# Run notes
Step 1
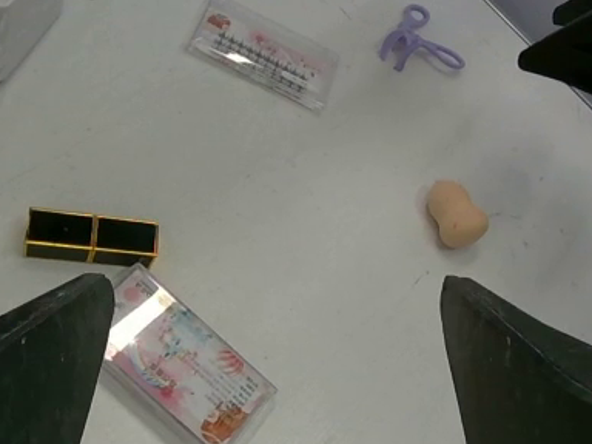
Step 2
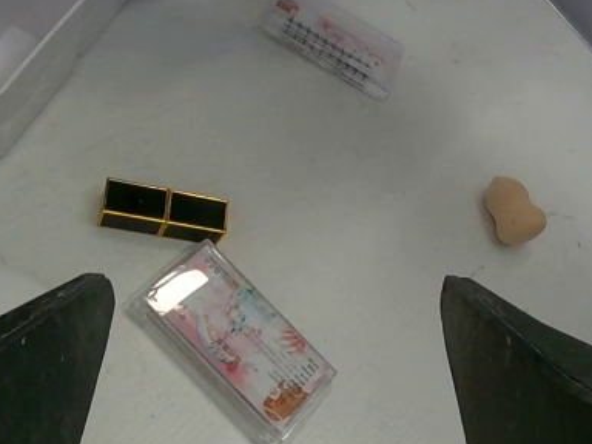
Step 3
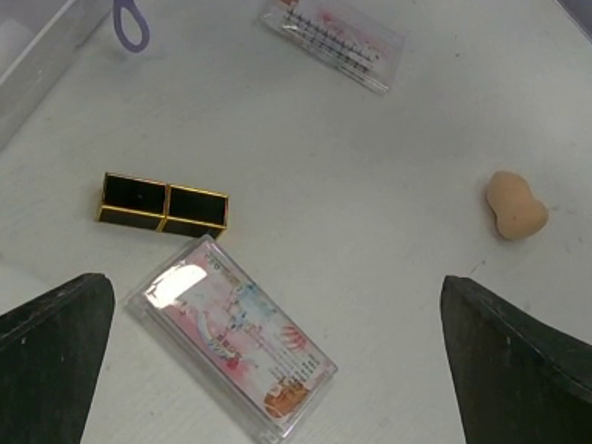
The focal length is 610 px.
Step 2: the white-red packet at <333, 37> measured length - 0.118 meters.
